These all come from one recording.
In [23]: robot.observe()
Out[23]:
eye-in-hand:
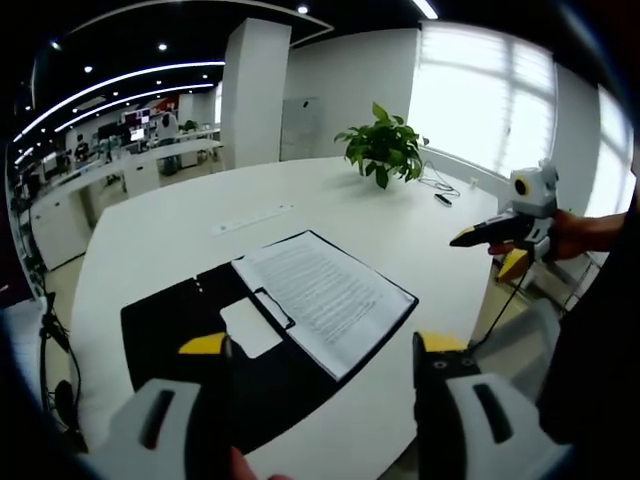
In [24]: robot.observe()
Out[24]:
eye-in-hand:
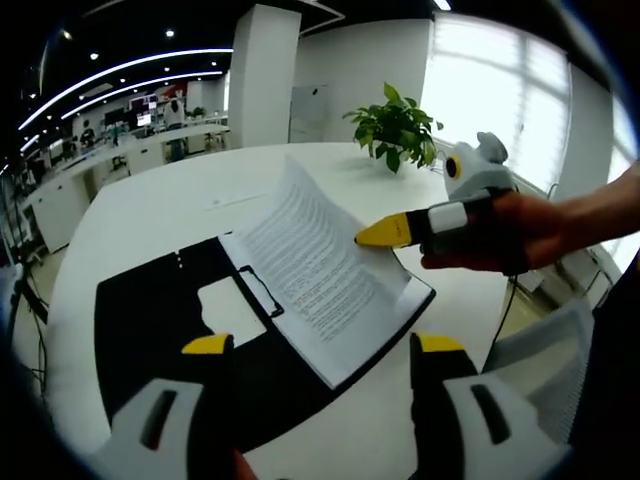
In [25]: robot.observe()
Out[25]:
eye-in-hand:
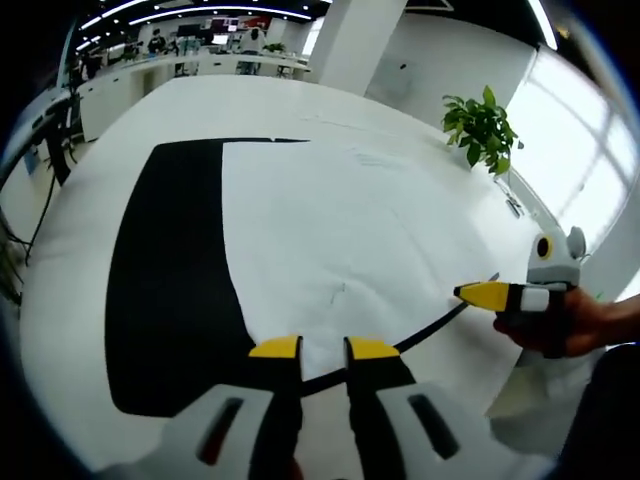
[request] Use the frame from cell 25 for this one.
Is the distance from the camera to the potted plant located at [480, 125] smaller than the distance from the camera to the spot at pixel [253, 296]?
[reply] no
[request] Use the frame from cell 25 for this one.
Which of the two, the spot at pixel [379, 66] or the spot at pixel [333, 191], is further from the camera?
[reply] the spot at pixel [379, 66]
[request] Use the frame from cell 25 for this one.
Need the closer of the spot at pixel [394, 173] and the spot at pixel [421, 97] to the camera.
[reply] the spot at pixel [394, 173]
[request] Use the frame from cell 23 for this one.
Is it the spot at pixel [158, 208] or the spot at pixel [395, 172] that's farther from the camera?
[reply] the spot at pixel [395, 172]
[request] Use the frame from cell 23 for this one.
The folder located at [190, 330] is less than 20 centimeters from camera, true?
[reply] no
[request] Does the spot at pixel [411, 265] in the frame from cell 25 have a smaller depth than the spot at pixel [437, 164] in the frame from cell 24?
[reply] yes
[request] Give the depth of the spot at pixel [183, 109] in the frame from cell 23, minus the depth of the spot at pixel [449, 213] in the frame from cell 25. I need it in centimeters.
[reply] 470.3 centimeters
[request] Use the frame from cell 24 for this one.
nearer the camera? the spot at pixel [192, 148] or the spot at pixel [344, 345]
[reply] the spot at pixel [344, 345]
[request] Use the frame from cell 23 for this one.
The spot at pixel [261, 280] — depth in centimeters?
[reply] 36.7 centimeters
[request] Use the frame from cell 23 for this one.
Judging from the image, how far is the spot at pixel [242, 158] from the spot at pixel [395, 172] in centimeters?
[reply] 235.3 centimeters
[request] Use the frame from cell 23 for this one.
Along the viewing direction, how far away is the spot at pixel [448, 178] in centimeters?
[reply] 149.2 centimeters
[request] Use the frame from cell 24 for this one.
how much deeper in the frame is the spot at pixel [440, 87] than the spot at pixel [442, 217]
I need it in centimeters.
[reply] 147.8 centimeters
